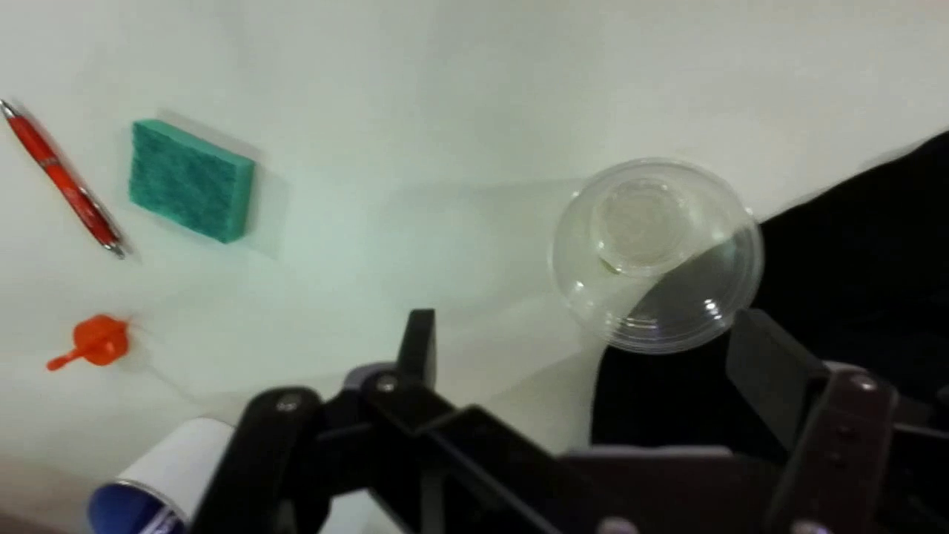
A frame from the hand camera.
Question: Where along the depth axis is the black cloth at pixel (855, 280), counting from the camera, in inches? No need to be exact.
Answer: Roughly 12 inches

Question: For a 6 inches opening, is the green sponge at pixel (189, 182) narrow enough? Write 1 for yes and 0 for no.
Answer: 1

